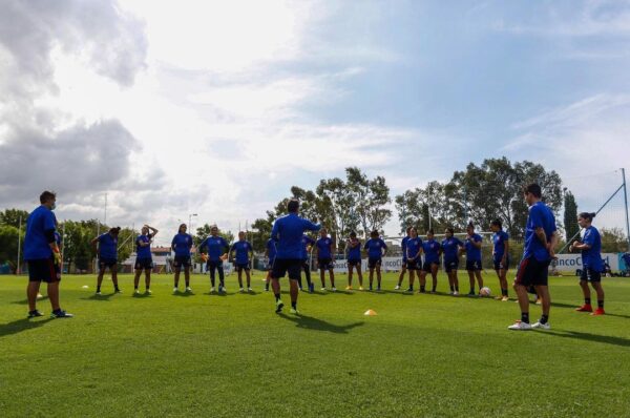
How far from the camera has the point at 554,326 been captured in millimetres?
7547

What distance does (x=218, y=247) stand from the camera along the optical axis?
15.7m

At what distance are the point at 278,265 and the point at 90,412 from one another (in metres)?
5.71

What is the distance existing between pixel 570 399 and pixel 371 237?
13137 mm

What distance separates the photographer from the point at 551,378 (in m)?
4.25

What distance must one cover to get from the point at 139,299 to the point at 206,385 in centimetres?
853

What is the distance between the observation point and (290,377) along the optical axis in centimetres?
423

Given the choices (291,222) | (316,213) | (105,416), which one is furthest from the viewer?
(316,213)

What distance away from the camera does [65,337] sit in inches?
237

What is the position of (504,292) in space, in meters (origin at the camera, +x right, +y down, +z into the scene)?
(5.27, 2.32, 12.91)

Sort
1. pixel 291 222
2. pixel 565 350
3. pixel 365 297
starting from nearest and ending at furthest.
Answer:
pixel 565 350 < pixel 291 222 < pixel 365 297

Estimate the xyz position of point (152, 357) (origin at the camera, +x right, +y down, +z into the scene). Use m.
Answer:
(-1.73, 1.58, 4.95)

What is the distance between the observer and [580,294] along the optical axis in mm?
14234

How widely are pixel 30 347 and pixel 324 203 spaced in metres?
52.0

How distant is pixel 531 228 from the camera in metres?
7.33

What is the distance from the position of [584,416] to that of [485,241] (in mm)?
39451

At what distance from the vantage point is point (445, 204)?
6931 cm

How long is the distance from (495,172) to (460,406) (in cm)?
6964

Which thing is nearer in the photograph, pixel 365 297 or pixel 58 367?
pixel 58 367

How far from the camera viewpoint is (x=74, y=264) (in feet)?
225

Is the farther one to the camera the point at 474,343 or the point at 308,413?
the point at 474,343

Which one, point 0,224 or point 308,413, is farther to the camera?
point 0,224

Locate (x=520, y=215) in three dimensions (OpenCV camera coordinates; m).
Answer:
(24.19, 0.80, 54.75)
